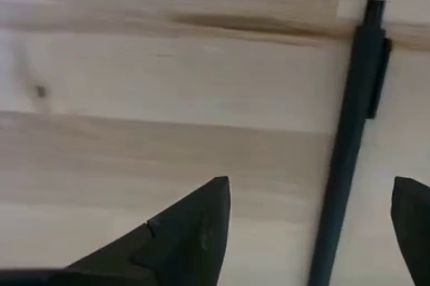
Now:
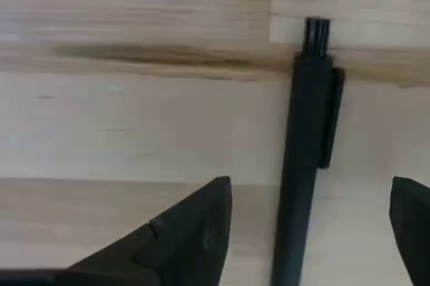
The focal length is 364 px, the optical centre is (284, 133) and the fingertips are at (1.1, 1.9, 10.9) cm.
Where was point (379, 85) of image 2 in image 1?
[418, 53]
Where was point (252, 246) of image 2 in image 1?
[309, 185]
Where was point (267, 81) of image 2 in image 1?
[332, 48]
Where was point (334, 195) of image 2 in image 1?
[378, 144]
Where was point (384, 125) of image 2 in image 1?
[421, 86]
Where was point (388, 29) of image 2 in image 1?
[427, 10]
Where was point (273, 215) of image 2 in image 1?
[327, 160]
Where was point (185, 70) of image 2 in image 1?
[269, 37]
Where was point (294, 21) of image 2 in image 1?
[355, 2]
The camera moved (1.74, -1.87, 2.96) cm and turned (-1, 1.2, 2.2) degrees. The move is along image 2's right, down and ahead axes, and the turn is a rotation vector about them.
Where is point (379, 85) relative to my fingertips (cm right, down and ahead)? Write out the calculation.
Match in image 1: (418, 53)
Lens distortion: small
Without the rotation = (418, 53) rotated by (1, -1.2, -2.2) degrees = (407, 42)
Disparity in y = 42 − 85 = -43 px
Pixels from centre = 42 − 133 = -91 px
Depth = (focal length × move down − pixels from centre × move ahead) / disparity = (364 × (-1.87) − (-91) × 2.96) / (-43) = (-680.68 − (-269.36)) / (-43) = -411.32 / (-43) = 9.6 cm
Right of the camera = (x − centre x) × depth / focal length = (379 − 284) × 9.6 / 364 = 2.5 cm
Down from the camera = (y − centre y) × depth / focal length = (85 − 133) × 9.6 / 364 = -1.3 cm
From the fingertips = (right, down, depth) − fingertips = (2.5, -1.3, 9.6) − (1.1, 1.9, 10.9) = (1.4, -3.2, -1.3) cm
Between the fingers? no
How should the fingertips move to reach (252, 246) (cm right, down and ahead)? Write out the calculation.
Match in image 1: (309, 185)
Lens distortion: small
Without the rotation = (309, 185) rotated by (1, -1.2, -2.2) degrees = (303, 178)
Disparity in y = 178 − 246 = -68 px
Pixels from centre = 178 − 133 = 45 px
Depth = (focal length × move down − pixels from centre × move ahead) / disparity = (364 × (-1.87) − 45 × 2.96) / (-68) = (-680.68 − 133.2) / (-68) = -813.88 / (-68) = 12.0 cm
Right of the camera = (x − centre x) × depth / focal length = (252 − 284) × 12.0 / 364 = -1.1 cm
Down from the camera = (y − centre y) × depth / focal length = (246 − 133) × 12.0 / 364 = 3.7 cm
From the fingertips = (right, down, depth) − fingertips = (-1.1, 3.7, 12.0) − (1.1, 1.9, 10.9) = (-2.2, 1.8, 1.1) cm
Between the fingers? no
